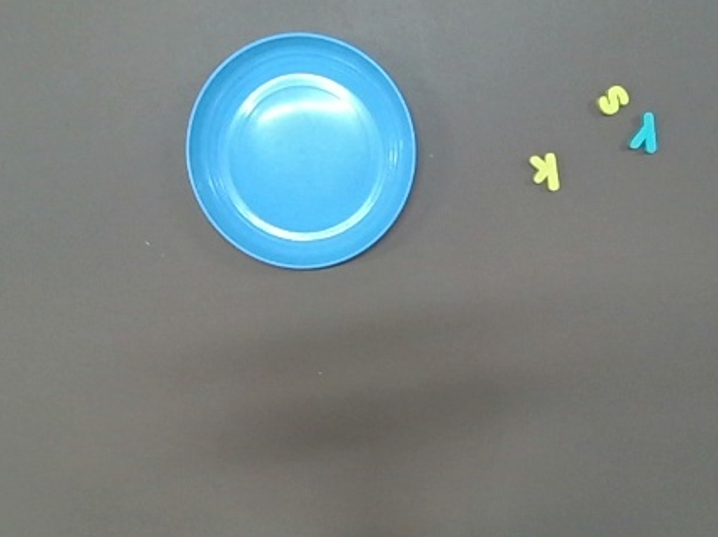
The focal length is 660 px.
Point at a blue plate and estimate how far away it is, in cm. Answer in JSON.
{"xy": [300, 133], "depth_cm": 57.2}
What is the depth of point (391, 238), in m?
0.596
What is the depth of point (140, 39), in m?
0.561
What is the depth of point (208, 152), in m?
0.569
